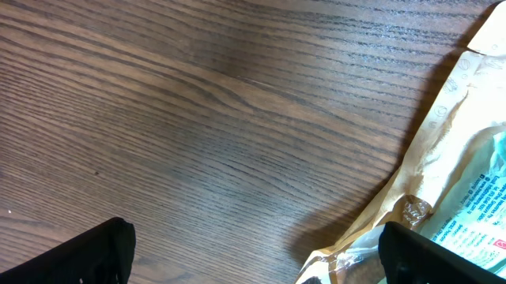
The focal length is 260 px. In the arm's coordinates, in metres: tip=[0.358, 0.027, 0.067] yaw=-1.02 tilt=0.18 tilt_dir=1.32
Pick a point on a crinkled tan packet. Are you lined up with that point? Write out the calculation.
Crinkled tan packet: pixel (466, 115)
Spot straight below the gripper: (267, 158)
Gap right in the image ≈ 0.107 m
Gap up in the image ≈ 0.034 m
Image right, in the arm's axes = (cos(yaw), sin(yaw)) = (cos(-1.02), sin(-1.02)) = (0.523, -0.852)
Image up, in the arm's axes = (-sin(yaw), cos(yaw)) = (0.852, 0.523)
Move = gap right × image right + gap up × image up = 0.107 × (0.523, -0.852) + 0.034 × (0.852, 0.523) = (0.085, -0.073) m
Goal = tip + move = (0.358, 0.027) + (0.085, -0.073) = (0.443, -0.046) m
Distance to move = √(0.085² + (-0.073)²) = 0.112 m
Lined up (within 0.02 m)? 0.112 ≥ 0.02, so no
